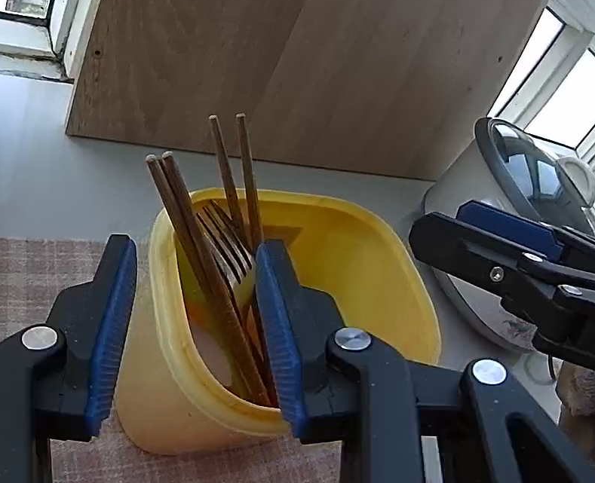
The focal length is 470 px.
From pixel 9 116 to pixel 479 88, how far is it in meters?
0.562

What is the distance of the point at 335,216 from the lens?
0.867ft

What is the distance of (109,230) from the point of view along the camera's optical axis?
1.092 ft

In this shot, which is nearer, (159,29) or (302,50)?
(159,29)

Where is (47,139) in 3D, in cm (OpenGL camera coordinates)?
(-21.1, 8.1, -34.6)

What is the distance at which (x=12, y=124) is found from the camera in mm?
332

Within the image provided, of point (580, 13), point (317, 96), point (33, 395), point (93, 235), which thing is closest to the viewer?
point (33, 395)

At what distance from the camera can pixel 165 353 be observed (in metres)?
0.160

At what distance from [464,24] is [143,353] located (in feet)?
1.580

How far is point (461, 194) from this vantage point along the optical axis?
1.554ft

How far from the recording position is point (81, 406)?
69mm

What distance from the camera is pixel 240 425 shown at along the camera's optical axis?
159 mm

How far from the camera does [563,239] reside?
0.203 m

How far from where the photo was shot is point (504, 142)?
52.2cm

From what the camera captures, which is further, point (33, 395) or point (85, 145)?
point (85, 145)

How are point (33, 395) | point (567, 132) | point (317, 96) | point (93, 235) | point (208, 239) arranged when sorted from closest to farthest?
point (33, 395)
point (208, 239)
point (93, 235)
point (317, 96)
point (567, 132)

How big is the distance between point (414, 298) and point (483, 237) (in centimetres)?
9.3

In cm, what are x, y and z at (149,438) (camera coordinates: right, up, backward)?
(-7.3, -11.1, -23.0)

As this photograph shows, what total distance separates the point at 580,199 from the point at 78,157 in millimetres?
520

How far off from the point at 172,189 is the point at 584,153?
164.4 cm

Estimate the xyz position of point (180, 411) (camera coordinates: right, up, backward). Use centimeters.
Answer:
(-4.5, -7.3, -18.3)

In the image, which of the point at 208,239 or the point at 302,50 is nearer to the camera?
the point at 208,239

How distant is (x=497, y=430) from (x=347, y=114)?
45.6cm
